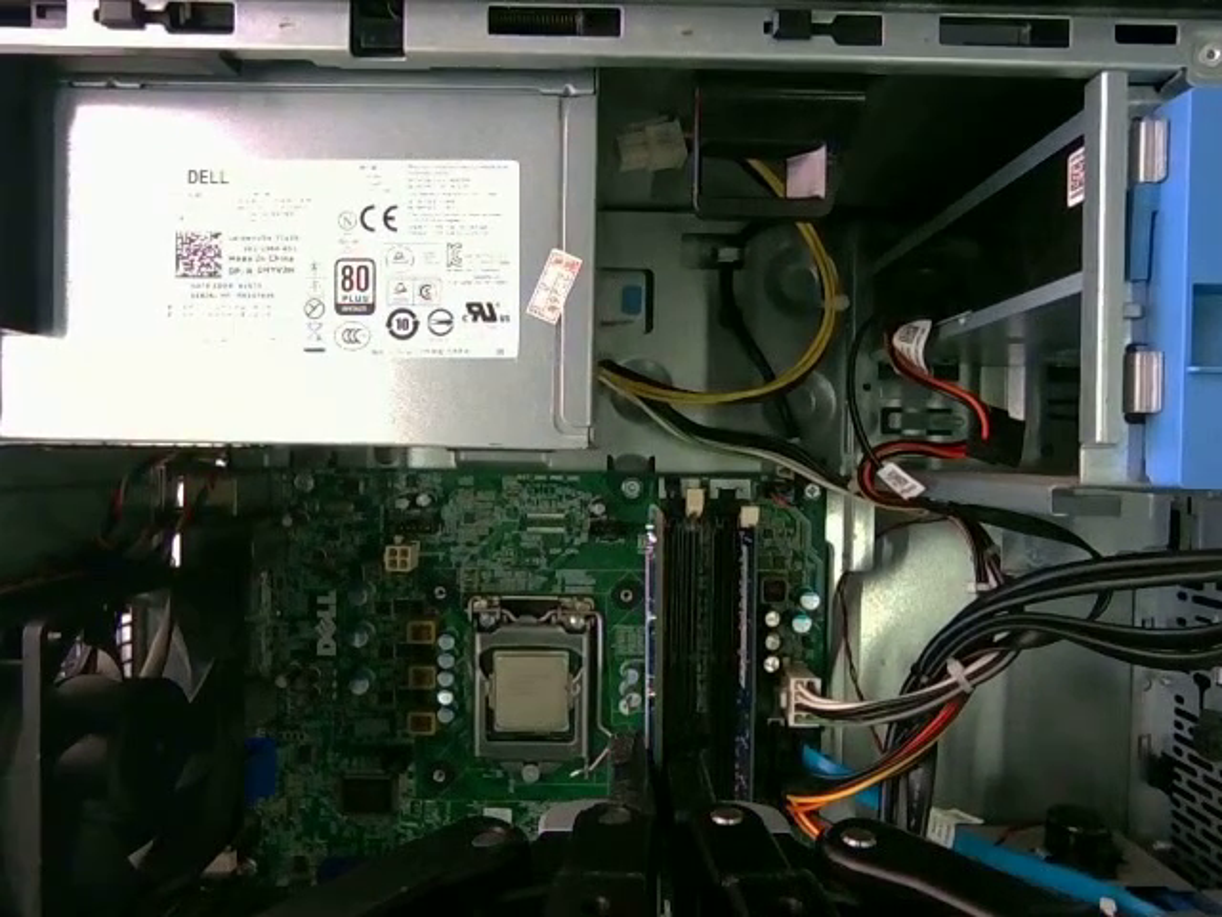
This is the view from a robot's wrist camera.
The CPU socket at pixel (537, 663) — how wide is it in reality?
Something like 4.7 centimeters.

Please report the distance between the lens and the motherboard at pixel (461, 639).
It's 30.4 centimeters away.

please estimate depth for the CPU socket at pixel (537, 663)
The depth is 30.0 centimeters.

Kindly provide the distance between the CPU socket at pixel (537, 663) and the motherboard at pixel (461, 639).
Around 3.3 centimeters.

